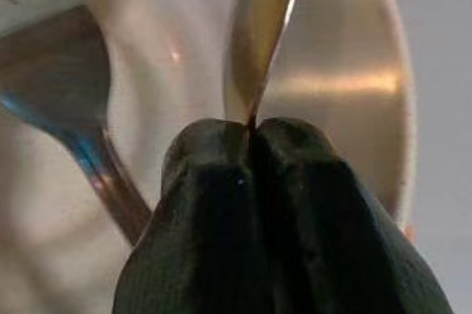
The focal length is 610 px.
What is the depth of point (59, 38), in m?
0.126
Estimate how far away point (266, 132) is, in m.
0.094
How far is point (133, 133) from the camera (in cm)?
14.9
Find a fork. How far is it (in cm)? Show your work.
Location: (33, 40)
Edge pixels: (25, 123), (111, 69)
Apparent size = sqrt((111 - 25)**2 + (123 - 69)**2) = 102 px
Real size ~ 2.1 cm
Distance from the camera = focal length * real size / apparent size = 610 * 2.1 / 102 = 12.6 cm
